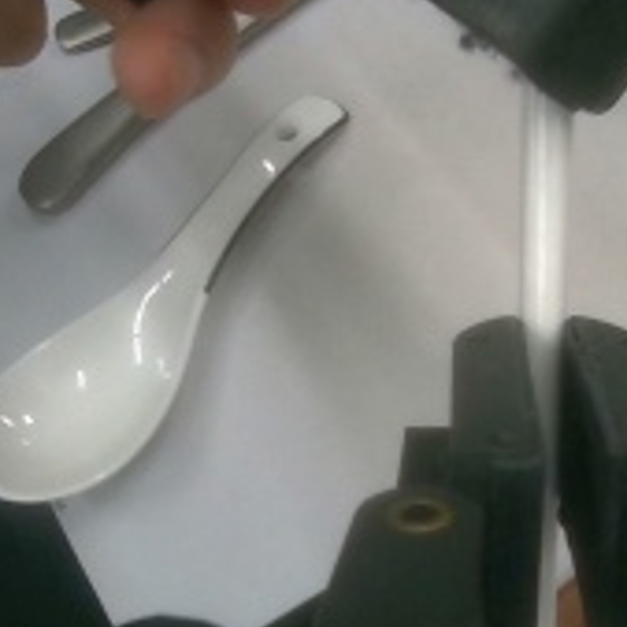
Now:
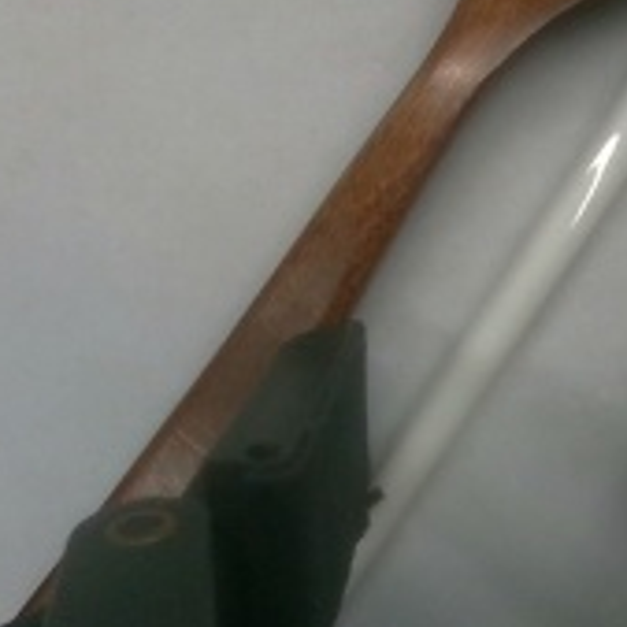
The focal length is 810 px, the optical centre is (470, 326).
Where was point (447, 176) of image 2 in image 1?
out of view
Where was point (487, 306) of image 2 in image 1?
out of view
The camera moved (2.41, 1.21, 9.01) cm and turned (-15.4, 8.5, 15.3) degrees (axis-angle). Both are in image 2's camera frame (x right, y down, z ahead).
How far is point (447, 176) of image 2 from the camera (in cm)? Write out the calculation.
In image 1: out of view, so can't triangulate
Depth ≈ 11.2 cm
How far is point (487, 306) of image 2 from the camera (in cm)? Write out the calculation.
In image 1: out of view, so can't triangulate
Depth ≈ 11.1 cm
